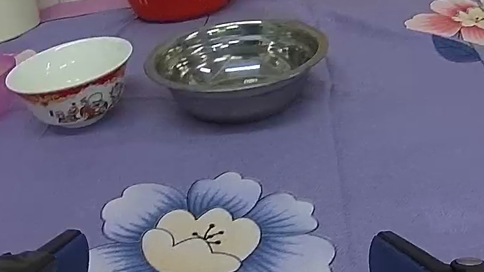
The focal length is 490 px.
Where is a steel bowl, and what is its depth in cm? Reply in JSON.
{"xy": [237, 71], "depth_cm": 41.7}
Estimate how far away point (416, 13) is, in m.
0.54
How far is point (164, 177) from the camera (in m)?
0.32
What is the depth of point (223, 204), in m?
0.29
